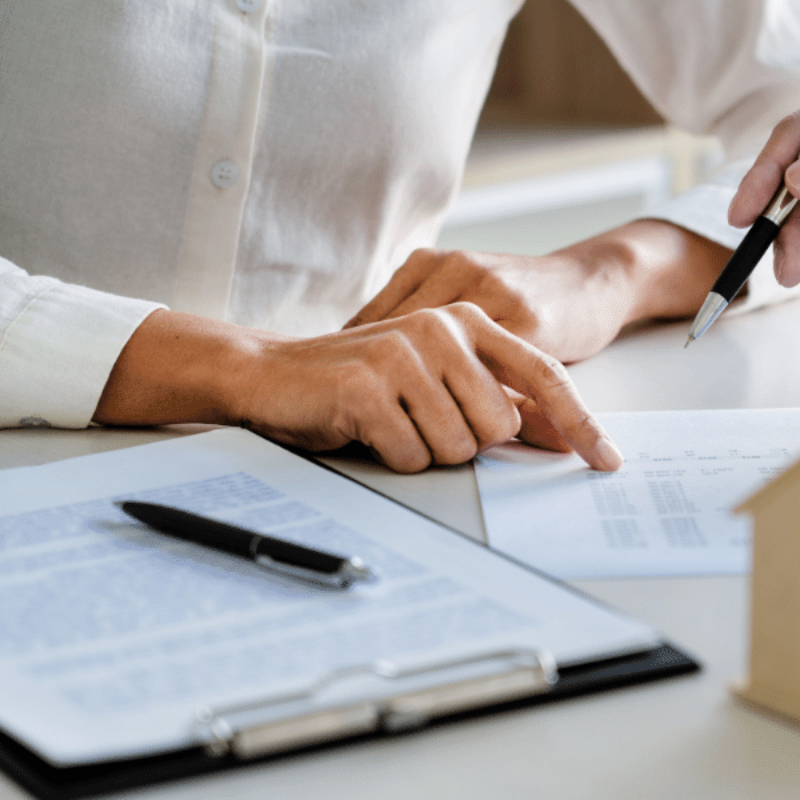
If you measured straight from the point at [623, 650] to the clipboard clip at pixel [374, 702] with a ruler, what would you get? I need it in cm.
Looks like 8.6 centimetres.
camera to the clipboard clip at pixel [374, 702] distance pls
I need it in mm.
Close to 581 millimetres.
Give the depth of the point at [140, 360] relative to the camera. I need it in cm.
I'd estimate 84.5 centimetres.
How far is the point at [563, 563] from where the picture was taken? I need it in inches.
Roughly 27.1 inches.
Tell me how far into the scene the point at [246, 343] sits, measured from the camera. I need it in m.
Somewhere near 0.847 metres.
